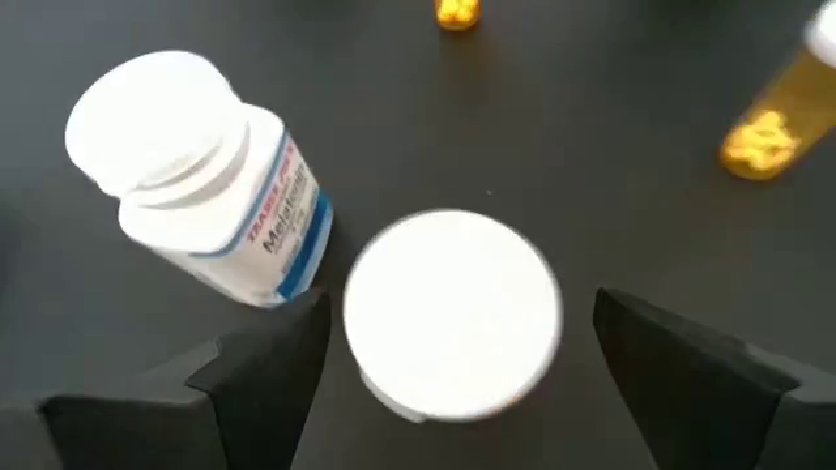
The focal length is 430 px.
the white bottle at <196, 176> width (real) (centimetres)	5.0
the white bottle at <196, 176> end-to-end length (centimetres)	8.6
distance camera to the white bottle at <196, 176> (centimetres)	10.4
